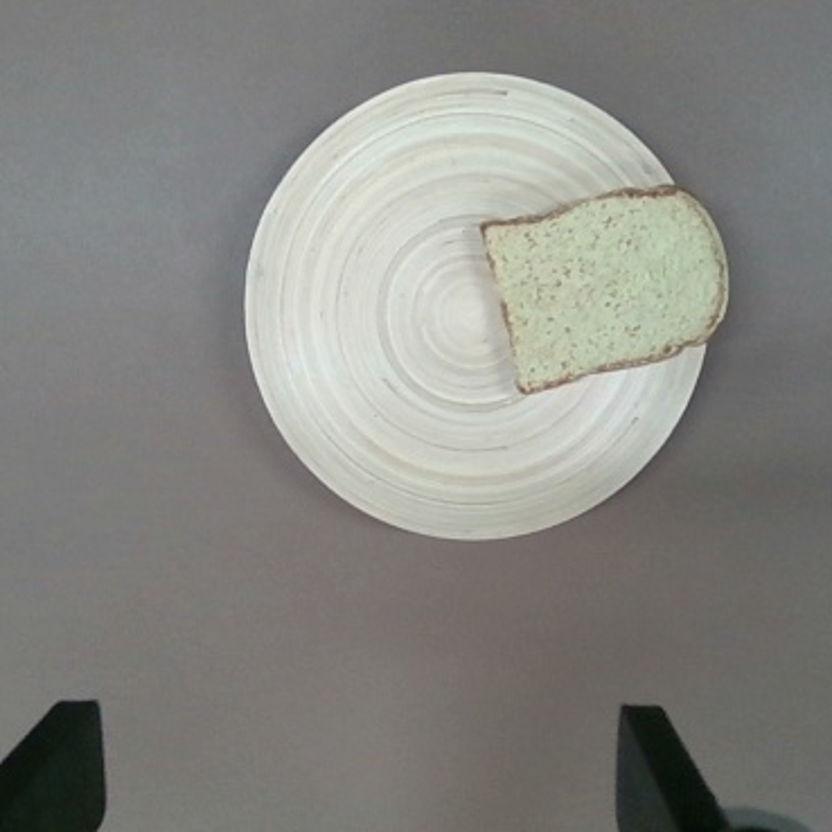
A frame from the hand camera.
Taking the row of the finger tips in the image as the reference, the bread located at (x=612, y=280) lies above it.
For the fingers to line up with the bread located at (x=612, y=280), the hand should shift 5.3in right.
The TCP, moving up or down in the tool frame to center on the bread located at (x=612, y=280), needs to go 4.7in up.
